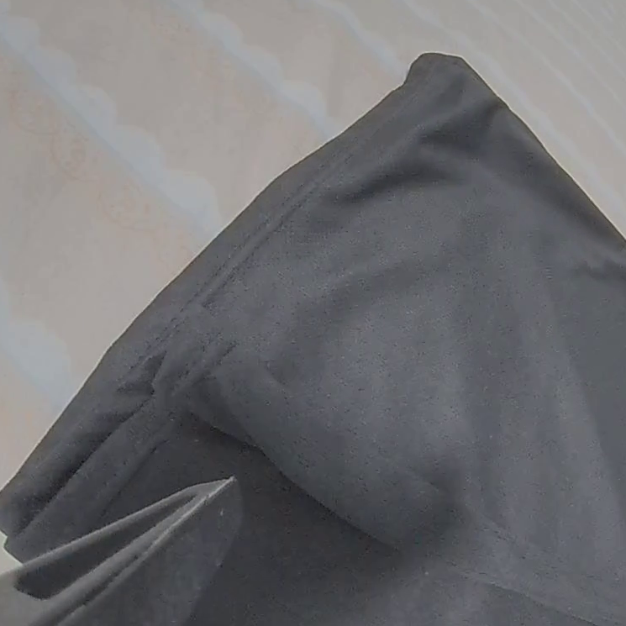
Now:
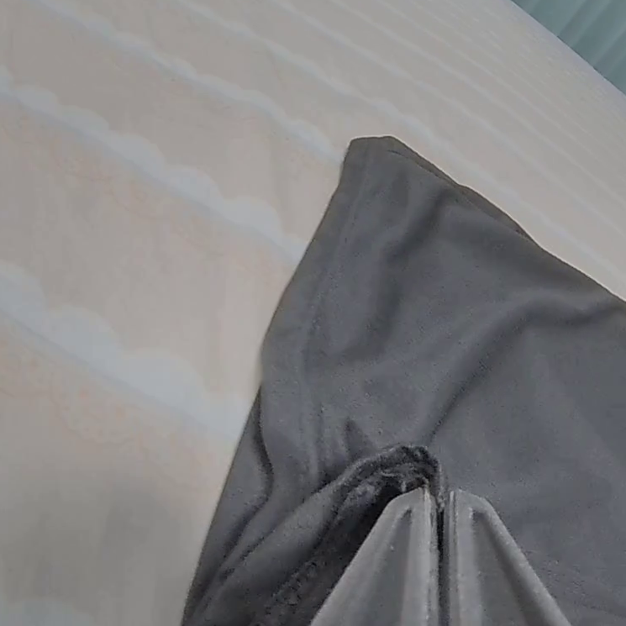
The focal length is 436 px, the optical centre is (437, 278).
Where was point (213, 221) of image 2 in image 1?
[269, 92]
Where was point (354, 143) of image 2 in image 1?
[422, 56]
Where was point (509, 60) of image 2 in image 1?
[616, 33]
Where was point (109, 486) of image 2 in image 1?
[119, 256]
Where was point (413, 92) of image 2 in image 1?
[497, 34]
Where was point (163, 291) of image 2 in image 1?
[210, 132]
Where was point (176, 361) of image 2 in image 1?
[202, 184]
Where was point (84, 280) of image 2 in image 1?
[151, 110]
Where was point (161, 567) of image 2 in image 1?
[133, 326]
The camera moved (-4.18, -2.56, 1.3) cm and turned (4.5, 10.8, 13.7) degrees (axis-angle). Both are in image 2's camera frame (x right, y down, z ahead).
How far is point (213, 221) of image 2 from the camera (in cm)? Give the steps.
In image 1: (269, 92)
Lens distortion: too large to triangulate
Estimated depth: about 16.3 cm
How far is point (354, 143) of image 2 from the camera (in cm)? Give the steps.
In image 1: (422, 56)
Lens distortion: too large to triangulate
Estimated depth: about 24.1 cm
